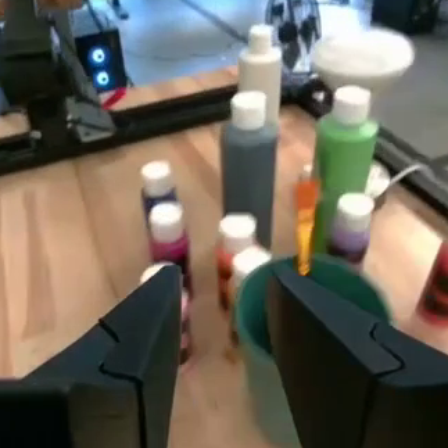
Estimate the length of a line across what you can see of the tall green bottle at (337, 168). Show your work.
True span ≈ 4.3 cm
Edge pixels: (317, 168), (368, 170)
Span in the image = √((368 − 317)² + (170 − 168)²) = 51 px
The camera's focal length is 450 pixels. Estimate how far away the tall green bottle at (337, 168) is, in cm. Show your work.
Distance from the camera = focal length × true span ÷ span in the image = 450 × 4.3 ÷ 51 = 37.9 cm
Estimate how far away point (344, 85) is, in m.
0.406
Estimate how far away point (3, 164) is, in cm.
59.4
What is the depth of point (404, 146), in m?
2.055
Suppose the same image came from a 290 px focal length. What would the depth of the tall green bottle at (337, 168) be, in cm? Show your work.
Distance from the camera = focal length × true span ÷ span in the image = 290 × 4.3 ÷ 51 = 24.5 cm
